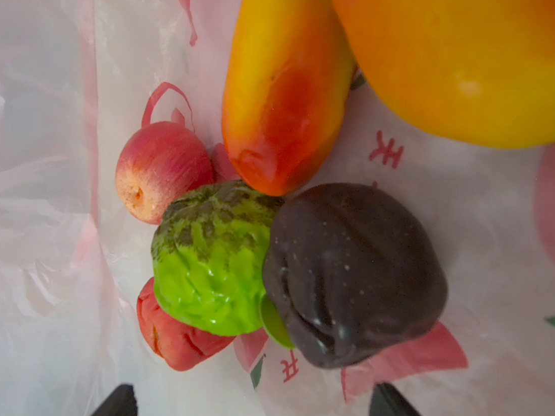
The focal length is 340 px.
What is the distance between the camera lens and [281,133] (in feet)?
0.388

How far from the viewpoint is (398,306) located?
0.099 m

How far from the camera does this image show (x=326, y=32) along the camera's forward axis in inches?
4.35

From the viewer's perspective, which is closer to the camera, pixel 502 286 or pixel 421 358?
pixel 502 286

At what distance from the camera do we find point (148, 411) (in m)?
0.393

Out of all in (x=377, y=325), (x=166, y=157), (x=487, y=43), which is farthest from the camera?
(x=166, y=157)

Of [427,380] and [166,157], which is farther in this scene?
[166,157]

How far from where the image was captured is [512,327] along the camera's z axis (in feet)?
0.365

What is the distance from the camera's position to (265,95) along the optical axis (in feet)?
0.381

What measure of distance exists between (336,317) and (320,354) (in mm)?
14

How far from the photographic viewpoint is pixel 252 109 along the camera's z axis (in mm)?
120

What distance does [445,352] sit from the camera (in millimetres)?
130

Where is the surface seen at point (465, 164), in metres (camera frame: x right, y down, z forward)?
(0.058, -0.013, 0.110)

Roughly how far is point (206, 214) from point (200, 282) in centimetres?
2.9

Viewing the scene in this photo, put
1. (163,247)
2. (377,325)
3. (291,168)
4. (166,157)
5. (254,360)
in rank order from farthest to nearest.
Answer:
(254,360) → (166,157) → (163,247) → (291,168) → (377,325)

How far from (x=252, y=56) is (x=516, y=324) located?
0.383 feet

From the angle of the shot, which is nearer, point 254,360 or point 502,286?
point 502,286

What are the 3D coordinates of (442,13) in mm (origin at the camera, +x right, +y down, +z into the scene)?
(30, -34, 65)

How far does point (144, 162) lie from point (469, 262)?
0.174m

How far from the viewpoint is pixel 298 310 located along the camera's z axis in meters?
0.110

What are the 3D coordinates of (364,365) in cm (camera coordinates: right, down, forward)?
(4.0, 6.9, 16.1)

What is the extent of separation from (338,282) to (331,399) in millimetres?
112
